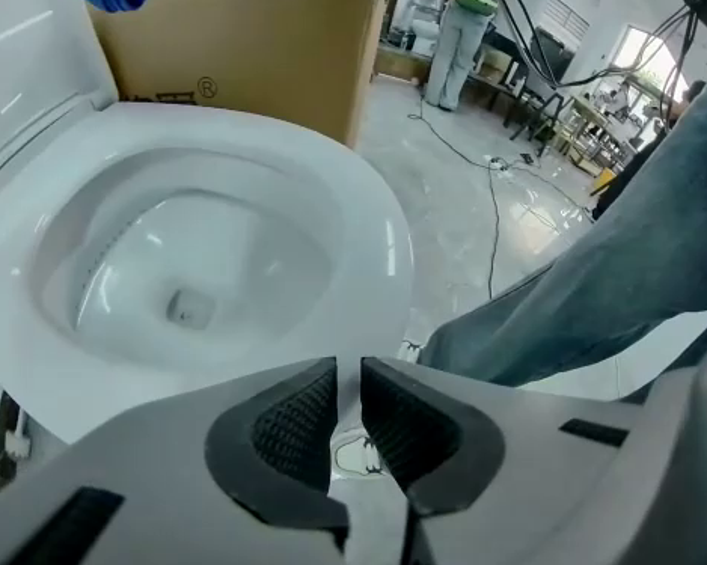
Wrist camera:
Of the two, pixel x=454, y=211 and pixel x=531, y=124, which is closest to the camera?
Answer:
pixel x=454, y=211
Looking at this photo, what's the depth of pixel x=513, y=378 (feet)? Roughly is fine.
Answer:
1
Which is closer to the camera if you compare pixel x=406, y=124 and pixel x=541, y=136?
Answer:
pixel x=406, y=124
